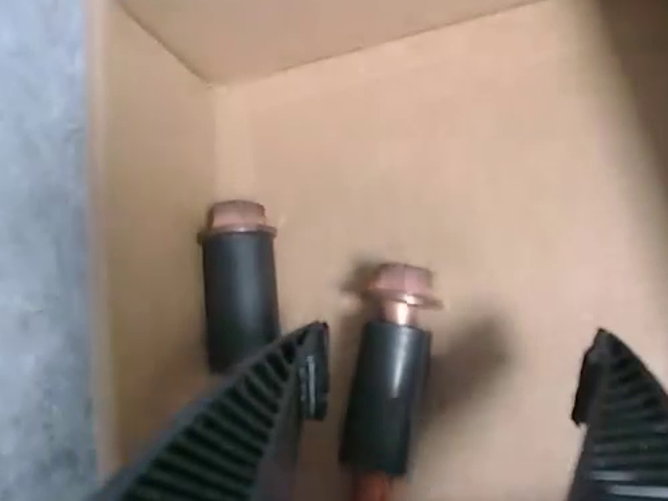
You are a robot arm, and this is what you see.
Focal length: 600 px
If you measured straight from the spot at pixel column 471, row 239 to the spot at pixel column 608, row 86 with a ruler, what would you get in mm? Approx. 58 millimeters
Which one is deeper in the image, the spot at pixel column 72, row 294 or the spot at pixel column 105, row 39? The spot at pixel column 72, row 294
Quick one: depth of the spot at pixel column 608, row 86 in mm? Approx. 162 millimeters
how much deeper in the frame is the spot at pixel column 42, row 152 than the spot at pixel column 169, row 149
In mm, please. Approx. 46 millimeters
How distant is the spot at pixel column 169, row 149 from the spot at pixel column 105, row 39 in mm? Approx. 31 millimeters
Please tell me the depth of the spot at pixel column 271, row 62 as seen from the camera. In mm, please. Approx. 181 millimeters
